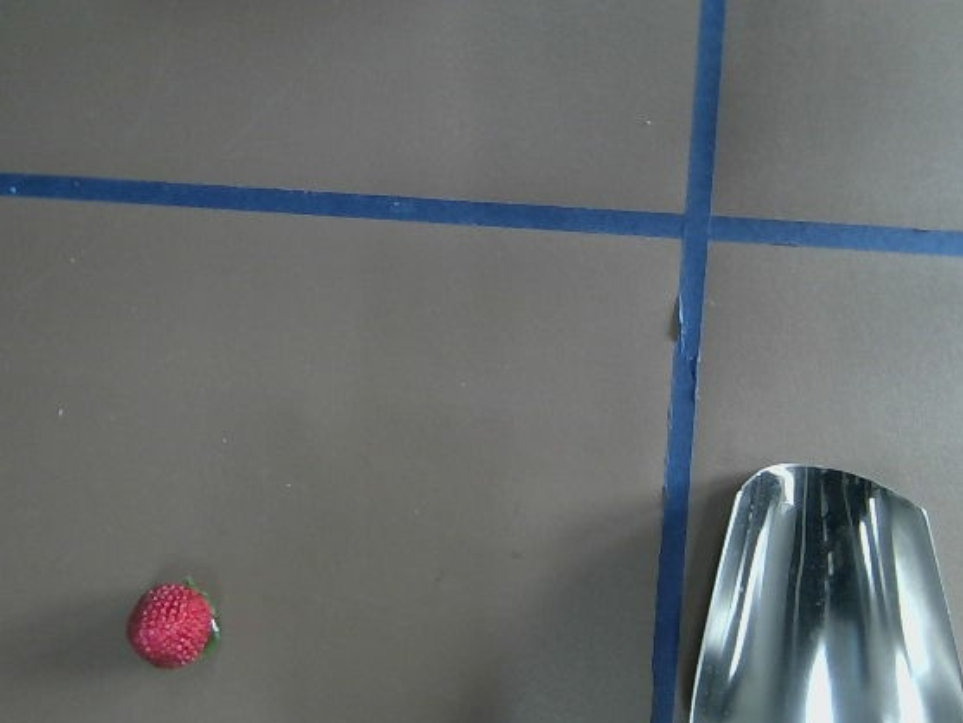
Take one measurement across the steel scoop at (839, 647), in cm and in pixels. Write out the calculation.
Physical size ≈ 9.1 cm
Endpoints: (702, 647), (955, 647)
Size in the image = 955 - 702 = 253 px
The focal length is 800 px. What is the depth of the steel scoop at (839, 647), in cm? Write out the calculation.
Depth = focal length × physical size / size in the image = 800 × 9.1 / 253 = 28.8 cm
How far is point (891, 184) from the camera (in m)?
0.32
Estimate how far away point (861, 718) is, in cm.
29.2
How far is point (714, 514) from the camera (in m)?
0.32
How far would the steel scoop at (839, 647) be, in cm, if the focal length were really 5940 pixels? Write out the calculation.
Depth = focal length × physical size / size in the image = 5940 × 9.1 / 253 = 213.7 cm
